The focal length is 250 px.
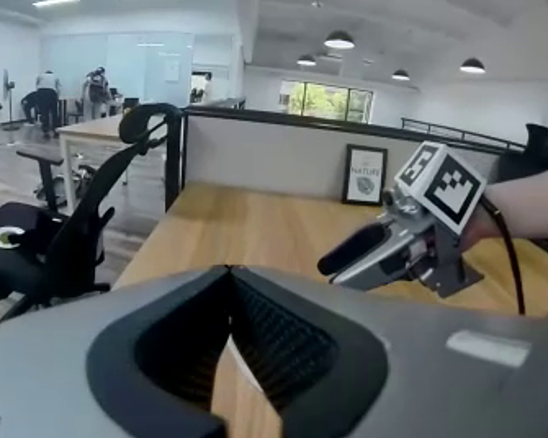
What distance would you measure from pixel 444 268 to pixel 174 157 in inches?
35.83

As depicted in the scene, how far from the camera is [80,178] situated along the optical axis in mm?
2010

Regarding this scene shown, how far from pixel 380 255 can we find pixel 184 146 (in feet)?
2.424

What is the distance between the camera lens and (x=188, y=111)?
74.1cm

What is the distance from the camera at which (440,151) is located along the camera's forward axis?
0.232 meters

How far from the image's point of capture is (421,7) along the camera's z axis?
399.1 cm

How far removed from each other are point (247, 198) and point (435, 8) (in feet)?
22.194

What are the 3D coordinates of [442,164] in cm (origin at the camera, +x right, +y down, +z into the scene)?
(17.5, -4.7, 23.1)

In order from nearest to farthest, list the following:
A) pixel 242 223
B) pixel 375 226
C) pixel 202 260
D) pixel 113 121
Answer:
1. pixel 375 226
2. pixel 202 260
3. pixel 242 223
4. pixel 113 121

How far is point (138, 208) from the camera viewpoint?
83.97 inches

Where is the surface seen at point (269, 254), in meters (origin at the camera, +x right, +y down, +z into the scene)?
(-0.010, 0.077, 0.549)

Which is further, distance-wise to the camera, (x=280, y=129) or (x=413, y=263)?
(x=280, y=129)

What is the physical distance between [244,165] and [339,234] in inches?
15.25

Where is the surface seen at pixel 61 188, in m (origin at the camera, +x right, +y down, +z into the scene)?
(-2.203, -0.192, 2.014)

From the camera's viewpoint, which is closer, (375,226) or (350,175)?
(375,226)

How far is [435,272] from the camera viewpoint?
0.261 metres

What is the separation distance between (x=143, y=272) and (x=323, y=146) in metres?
0.673

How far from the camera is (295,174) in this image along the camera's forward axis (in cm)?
85.7

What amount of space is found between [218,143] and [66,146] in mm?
1375

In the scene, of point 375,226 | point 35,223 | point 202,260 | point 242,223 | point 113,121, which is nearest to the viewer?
point 375,226

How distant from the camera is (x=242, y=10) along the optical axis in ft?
7.916

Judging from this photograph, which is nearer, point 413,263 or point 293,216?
point 413,263

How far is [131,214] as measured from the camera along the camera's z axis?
6.620ft
